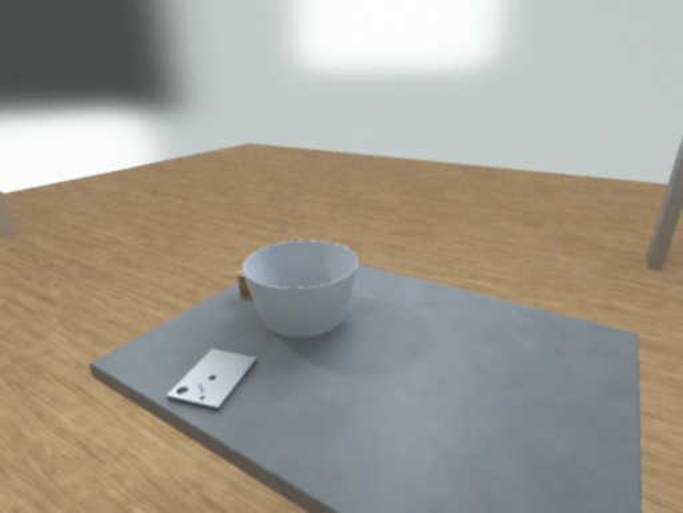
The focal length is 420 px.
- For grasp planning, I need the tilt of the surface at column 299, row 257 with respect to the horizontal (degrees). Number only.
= 78
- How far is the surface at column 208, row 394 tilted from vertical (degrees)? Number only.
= 89
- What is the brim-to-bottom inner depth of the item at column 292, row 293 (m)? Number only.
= 0.102
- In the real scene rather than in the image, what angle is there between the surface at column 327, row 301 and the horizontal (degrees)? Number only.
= 78
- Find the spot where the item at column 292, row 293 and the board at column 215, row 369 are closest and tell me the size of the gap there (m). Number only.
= 0.073
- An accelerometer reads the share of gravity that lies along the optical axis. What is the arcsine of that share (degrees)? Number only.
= 24
